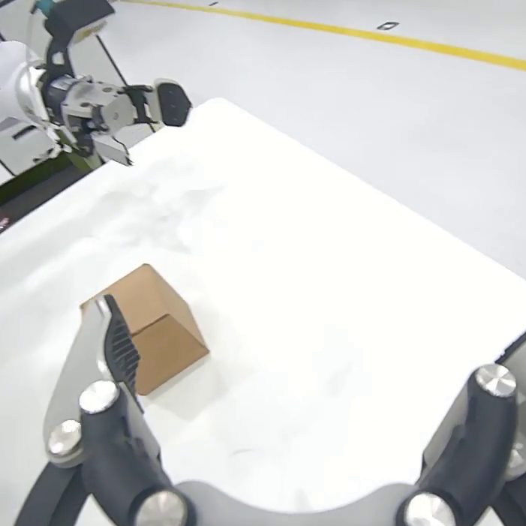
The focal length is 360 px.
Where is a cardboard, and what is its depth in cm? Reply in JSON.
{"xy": [162, 325], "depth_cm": 32.2}
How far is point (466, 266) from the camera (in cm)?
35.8
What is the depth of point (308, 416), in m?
0.309
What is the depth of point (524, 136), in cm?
138.3
